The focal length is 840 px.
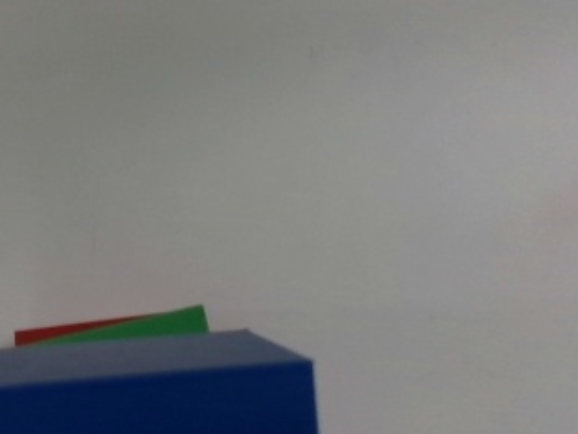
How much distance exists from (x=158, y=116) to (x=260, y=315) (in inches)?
2.91

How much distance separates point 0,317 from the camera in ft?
0.889

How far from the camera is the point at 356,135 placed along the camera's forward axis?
0.280 m

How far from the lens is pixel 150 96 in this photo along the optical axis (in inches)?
11.00

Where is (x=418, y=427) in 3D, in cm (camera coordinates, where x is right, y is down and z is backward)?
(4.1, 6.7, -27.9)

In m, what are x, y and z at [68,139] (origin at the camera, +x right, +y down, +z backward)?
(-0.074, -0.026, -0.278)

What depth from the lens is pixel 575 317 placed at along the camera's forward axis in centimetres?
28.4

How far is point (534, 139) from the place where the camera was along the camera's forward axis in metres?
0.283

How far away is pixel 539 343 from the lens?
0.283 meters

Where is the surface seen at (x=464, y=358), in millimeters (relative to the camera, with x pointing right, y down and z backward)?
(56, 45, -281)

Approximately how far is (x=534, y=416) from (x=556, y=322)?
3.1 cm

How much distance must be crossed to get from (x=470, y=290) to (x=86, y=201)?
12.8 centimetres

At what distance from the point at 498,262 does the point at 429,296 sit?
0.025 metres

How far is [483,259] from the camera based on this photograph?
0.282m

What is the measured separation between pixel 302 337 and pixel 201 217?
51 mm

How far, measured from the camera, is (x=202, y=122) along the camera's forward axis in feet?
0.915

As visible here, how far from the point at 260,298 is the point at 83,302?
0.191 feet

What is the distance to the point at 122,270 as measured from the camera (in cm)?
27.4
